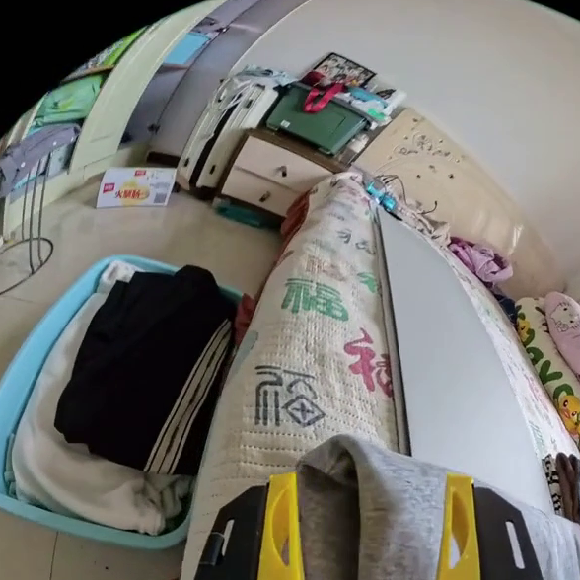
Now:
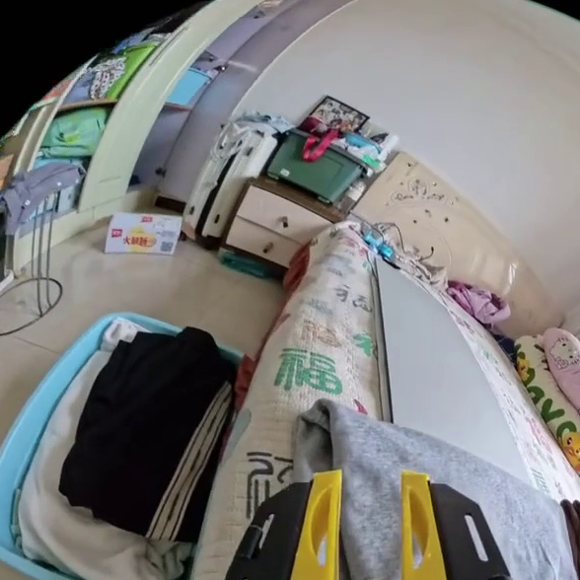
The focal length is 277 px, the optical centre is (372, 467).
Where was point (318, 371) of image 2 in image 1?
[324, 299]
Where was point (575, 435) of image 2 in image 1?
[572, 398]
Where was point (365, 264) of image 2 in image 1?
[367, 212]
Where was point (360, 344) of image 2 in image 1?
[364, 281]
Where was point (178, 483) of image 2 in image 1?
[176, 416]
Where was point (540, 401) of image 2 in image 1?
[538, 363]
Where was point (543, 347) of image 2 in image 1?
[543, 310]
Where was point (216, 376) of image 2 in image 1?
[216, 313]
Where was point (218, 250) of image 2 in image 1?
[213, 200]
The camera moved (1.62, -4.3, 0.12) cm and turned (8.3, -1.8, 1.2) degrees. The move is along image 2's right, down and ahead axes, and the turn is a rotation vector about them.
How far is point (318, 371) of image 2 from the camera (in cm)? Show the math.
Match in image 1: (324, 299)
Lens distortion: too large to triangulate
Depth ≈ 35.7 cm
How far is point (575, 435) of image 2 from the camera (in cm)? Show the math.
Match in image 1: (572, 398)
Lens distortion: too large to triangulate
Depth ≈ 117.3 cm
